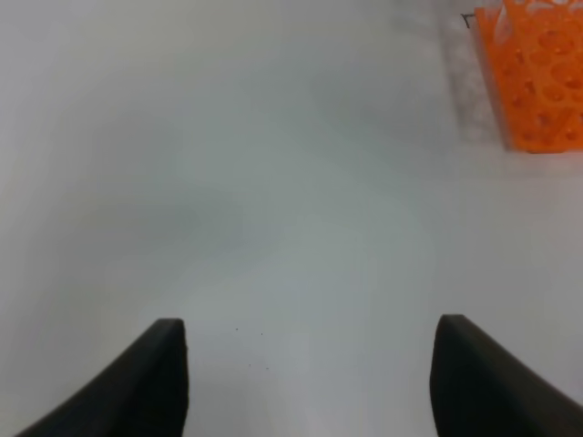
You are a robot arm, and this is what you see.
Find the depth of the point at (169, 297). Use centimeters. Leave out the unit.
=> 38.2
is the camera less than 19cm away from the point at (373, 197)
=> No
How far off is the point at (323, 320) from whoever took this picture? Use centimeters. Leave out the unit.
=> 37.7
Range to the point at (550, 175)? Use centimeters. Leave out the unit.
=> 44.8
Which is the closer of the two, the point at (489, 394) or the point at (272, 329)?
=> point at (489, 394)
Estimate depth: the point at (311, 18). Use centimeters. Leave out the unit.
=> 53.6
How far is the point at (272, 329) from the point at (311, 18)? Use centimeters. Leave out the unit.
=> 31.6
